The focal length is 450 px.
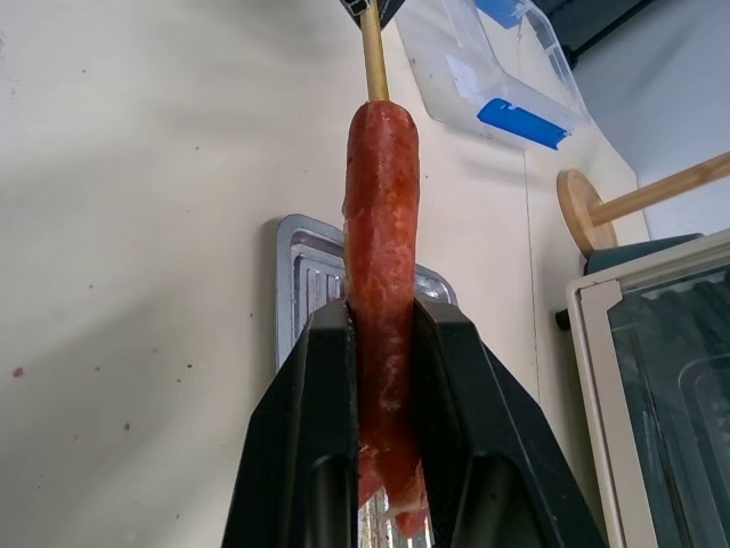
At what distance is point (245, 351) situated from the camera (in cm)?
17.2

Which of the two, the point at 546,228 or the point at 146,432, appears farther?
the point at 546,228

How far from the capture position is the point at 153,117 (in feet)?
0.59

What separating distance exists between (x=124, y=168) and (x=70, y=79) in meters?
0.04

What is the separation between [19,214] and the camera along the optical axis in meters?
0.14

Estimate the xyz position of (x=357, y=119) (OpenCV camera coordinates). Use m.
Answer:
(0.000, -0.034, 0.098)

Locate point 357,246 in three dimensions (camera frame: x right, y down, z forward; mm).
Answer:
(0, -6, 90)

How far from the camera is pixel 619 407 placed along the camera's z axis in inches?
12.08

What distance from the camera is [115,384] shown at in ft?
0.45

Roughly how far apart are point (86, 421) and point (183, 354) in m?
0.04

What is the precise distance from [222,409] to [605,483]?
0.28 metres

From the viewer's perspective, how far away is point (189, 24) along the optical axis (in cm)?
21.0

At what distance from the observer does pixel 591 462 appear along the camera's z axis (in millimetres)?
345

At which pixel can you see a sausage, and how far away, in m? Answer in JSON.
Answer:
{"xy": [382, 275], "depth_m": 0.087}

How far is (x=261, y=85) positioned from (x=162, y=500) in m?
0.19

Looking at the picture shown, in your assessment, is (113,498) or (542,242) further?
(542,242)

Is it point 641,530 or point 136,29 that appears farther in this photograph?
point 641,530

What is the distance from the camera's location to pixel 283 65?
9.62 inches
